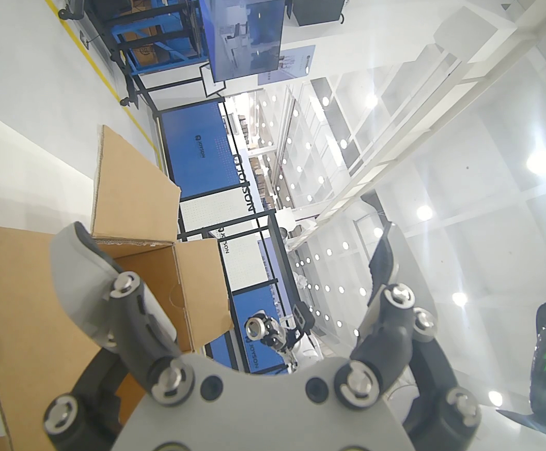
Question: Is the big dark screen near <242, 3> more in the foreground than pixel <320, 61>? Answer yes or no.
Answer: yes

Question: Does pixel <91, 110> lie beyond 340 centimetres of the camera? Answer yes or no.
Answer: no

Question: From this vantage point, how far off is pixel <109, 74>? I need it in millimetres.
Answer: 2143 millimetres

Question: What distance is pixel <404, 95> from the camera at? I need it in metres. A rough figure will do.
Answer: 4.56 metres

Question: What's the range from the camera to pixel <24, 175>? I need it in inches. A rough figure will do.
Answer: 13 inches

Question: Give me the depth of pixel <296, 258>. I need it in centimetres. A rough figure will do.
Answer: 723 centimetres

